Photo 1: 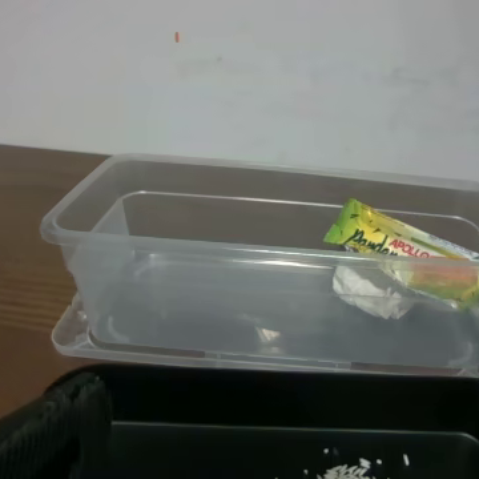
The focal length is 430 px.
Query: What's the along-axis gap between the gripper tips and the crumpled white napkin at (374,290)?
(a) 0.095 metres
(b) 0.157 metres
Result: (b)
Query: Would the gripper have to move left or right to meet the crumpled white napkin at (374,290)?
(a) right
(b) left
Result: (a)
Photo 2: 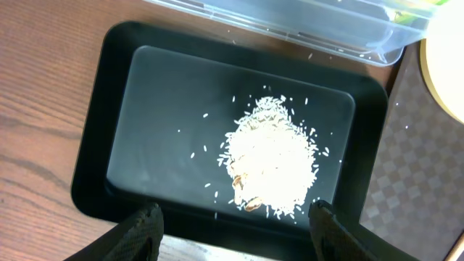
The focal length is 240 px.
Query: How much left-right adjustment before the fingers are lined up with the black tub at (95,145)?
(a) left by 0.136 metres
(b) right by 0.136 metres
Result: (a)
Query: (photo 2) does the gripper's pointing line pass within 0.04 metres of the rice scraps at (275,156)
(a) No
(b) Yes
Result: (a)
